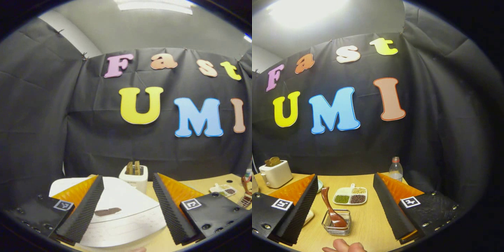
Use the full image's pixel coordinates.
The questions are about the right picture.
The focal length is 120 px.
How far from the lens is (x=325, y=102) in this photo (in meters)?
0.66

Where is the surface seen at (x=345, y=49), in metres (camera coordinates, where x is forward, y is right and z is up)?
(0.692, -0.195, 0.720)

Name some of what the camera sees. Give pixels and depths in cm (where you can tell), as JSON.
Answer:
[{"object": "plastic bottle", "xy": [395, 169], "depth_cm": 42.8}, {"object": "white toaster", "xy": [275, 173], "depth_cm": 39.0}, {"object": "wire chopstick holder", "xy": [336, 224]}, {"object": "wooden table", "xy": [371, 224]}]

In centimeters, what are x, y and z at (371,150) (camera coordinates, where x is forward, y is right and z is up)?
(68.2, -3.5, -16.7)

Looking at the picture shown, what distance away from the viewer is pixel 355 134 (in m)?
0.67

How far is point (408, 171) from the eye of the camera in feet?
2.33

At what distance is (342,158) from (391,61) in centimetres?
83.6

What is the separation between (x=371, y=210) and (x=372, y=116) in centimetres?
56.1

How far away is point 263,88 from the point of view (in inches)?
24.55

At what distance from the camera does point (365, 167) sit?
0.68 metres

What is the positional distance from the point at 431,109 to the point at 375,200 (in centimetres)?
64.5

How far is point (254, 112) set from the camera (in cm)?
60.6

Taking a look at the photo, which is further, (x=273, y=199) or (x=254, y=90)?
(x=254, y=90)

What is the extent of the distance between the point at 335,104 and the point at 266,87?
0.86 m

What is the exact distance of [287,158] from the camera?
643 millimetres

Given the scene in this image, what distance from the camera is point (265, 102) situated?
2.048 ft

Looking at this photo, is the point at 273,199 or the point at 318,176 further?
the point at 318,176
